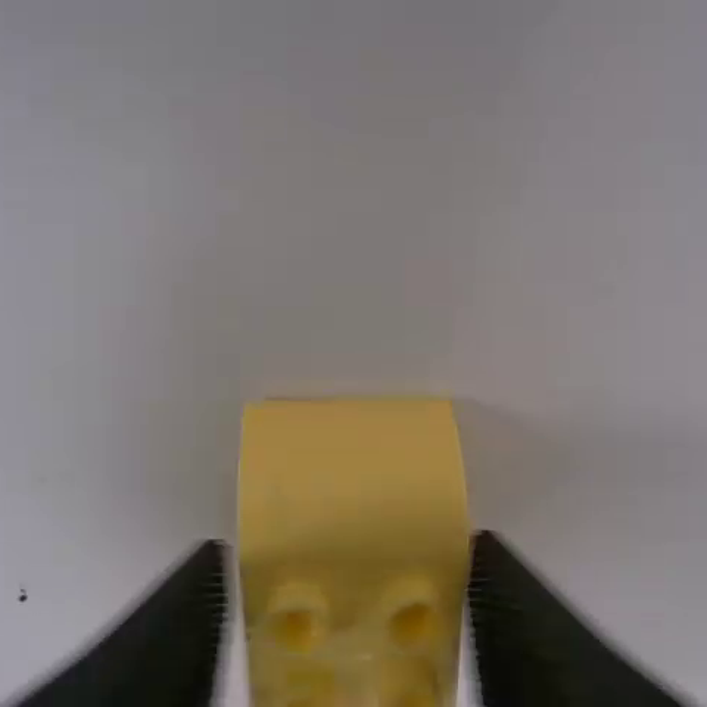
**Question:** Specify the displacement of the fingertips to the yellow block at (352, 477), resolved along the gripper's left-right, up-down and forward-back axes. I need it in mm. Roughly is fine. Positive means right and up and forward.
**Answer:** +0, +24, -7

